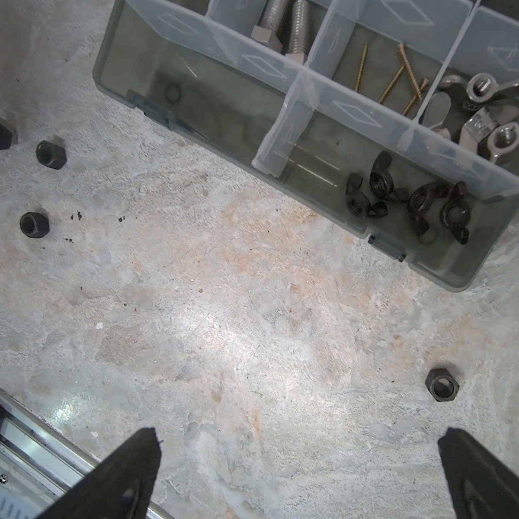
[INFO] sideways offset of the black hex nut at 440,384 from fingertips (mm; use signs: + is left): -116
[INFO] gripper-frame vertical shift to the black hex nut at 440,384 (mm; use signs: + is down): 88
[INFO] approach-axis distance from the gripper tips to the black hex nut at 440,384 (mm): 110
